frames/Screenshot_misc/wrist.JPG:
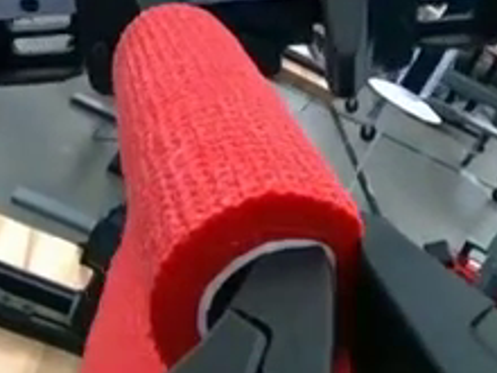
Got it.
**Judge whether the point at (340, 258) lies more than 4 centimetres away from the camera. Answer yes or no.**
Yes

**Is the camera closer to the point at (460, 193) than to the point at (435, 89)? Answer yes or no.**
No

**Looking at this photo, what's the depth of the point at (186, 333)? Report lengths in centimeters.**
9.1 centimetres from the camera.

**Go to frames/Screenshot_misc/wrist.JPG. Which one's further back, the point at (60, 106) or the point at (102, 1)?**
That would be the point at (60, 106).

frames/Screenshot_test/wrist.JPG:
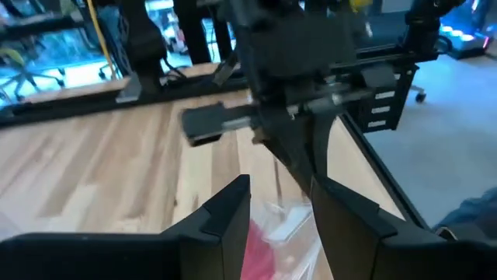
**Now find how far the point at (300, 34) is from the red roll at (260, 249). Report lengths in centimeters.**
Roughly 22.7 centimetres in a straight line.

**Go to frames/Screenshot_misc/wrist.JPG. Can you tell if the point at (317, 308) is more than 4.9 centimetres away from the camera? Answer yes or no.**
Yes

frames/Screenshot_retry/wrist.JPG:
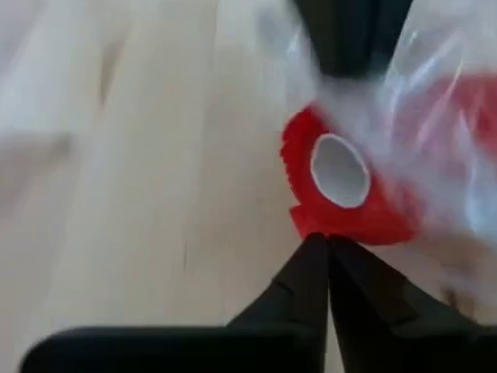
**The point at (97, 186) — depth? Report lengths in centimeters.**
I'd say 14.8 centimetres.

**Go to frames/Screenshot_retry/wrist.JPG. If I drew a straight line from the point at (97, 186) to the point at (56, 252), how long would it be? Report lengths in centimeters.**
The distance is about 2.7 centimetres.

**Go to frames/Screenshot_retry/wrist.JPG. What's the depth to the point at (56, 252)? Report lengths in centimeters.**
Depth: 13.3 centimetres.

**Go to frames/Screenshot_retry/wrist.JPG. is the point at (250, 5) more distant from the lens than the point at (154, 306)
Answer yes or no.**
Yes

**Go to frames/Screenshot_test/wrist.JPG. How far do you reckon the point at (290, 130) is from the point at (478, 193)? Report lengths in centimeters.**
~145.5 centimetres

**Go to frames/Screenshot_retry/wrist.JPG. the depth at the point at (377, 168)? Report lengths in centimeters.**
Roughly 10.1 centimetres from the viewpoint.

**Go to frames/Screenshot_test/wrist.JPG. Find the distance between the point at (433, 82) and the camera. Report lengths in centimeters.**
Close to 193.8 centimetres.

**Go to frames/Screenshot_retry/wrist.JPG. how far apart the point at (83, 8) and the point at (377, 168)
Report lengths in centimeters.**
About 18.4 centimetres.

